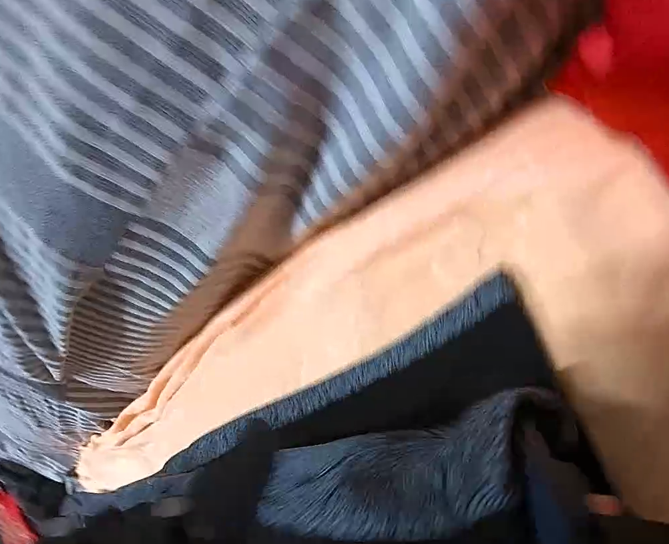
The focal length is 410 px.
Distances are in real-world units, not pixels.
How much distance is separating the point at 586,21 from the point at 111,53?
0.666ft

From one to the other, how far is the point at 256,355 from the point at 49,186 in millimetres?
194

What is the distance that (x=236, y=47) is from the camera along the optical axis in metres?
0.144

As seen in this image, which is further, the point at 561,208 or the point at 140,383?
the point at 140,383

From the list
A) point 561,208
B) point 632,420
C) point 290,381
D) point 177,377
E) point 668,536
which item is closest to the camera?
point 668,536

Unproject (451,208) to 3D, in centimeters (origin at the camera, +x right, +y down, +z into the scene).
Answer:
(5.6, -3.2, 19.6)

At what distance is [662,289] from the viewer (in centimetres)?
11.8

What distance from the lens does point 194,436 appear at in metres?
0.369

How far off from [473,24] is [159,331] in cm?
29.8

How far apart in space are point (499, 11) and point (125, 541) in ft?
0.651

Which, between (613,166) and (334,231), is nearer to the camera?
(613,166)

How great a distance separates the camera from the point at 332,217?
23.8 cm

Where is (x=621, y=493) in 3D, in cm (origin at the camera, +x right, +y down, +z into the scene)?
(10.7, 8.2, 11.1)

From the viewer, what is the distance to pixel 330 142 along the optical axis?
0.185 m

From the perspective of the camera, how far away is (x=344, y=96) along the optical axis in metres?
0.164

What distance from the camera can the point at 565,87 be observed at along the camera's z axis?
155mm

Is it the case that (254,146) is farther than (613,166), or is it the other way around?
(254,146)

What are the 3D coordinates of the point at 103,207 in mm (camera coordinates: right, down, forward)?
(-123, -37, 194)

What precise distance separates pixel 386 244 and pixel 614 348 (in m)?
0.130

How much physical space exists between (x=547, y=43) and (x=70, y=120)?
21.5 cm

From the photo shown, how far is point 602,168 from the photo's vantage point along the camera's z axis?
5.59 inches

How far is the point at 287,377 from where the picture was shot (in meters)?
0.280

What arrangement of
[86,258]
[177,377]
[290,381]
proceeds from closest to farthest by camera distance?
[86,258] < [290,381] < [177,377]
